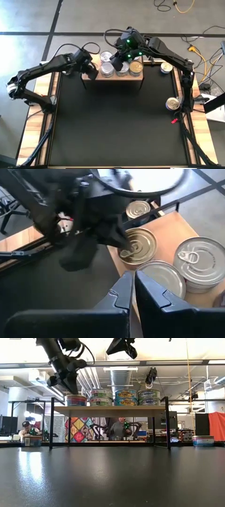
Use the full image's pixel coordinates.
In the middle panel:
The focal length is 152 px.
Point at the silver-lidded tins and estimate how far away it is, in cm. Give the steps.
Pixel: (202, 260)
Edges: (190, 238), (214, 286)
Apparent size = sqrt((214 - 190)^2 + (286 - 238)^2) = 54 px
Actual size ≈ 9.2 cm
Depth = focal length * actual size / apparent size = 152 * 9.2 / 54 = 25.9 cm
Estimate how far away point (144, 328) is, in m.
0.08
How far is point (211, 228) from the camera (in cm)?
153.7
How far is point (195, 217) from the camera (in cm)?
164.6
